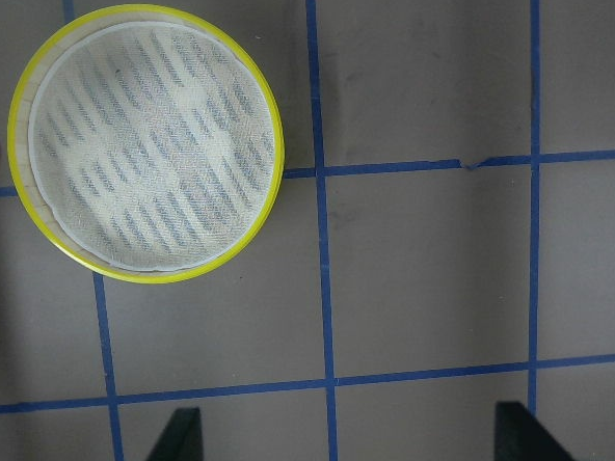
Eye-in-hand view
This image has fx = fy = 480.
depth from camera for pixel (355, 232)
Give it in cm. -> It's 52.5 cm away.
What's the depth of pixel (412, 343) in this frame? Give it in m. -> Around 0.547 m.
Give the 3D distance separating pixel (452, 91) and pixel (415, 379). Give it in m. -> Straight line: 0.322 m.
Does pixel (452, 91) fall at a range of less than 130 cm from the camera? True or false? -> True.
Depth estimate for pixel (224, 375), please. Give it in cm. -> The camera is 53.9 cm from pixel (224, 375).
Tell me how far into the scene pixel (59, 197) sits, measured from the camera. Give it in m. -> The camera is 0.415 m from pixel (59, 197).
